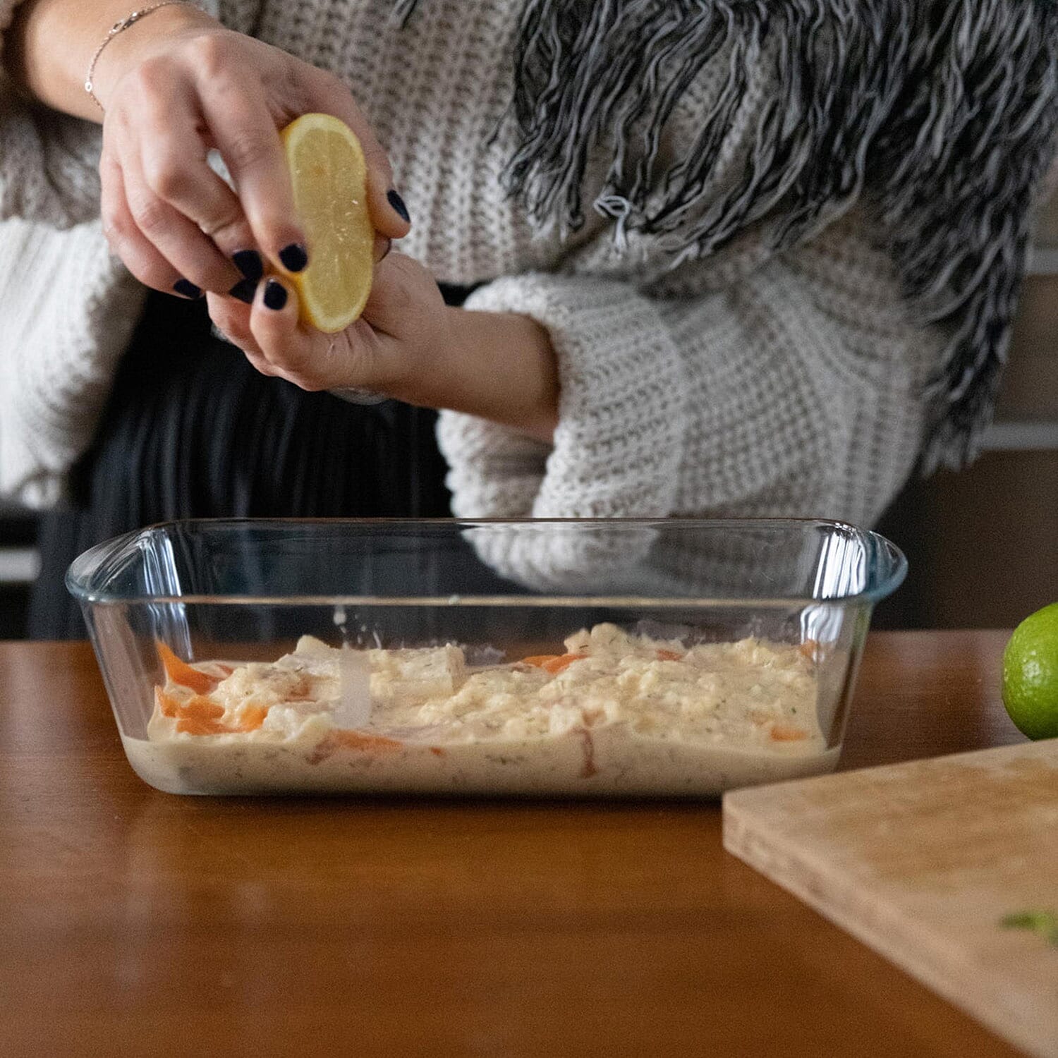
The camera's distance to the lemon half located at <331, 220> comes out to 68.6 cm.
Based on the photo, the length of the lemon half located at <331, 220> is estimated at 7.3 cm.
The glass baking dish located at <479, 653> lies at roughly 69.3 cm from the camera.
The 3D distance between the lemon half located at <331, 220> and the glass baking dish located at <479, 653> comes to 15.8 cm.
